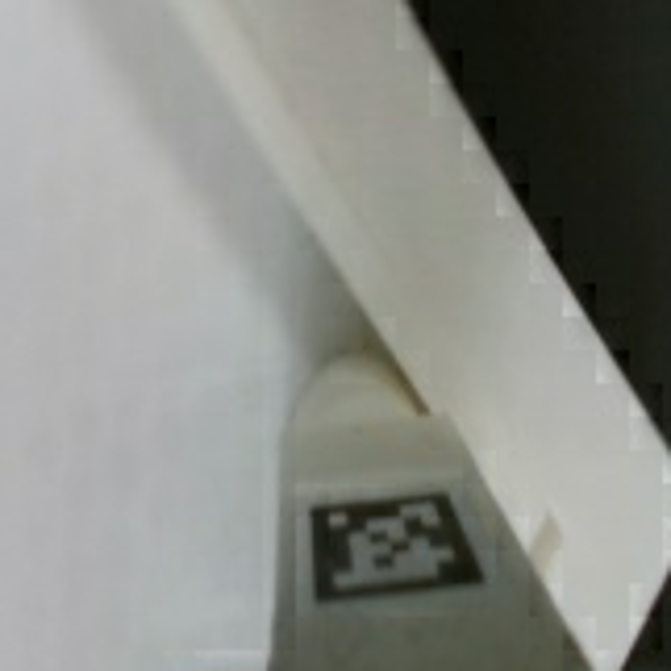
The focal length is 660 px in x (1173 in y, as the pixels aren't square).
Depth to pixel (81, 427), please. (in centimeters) 14.6 centimeters
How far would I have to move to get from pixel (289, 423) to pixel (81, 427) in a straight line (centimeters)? 4.5 centimeters
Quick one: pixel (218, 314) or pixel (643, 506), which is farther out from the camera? pixel (218, 314)
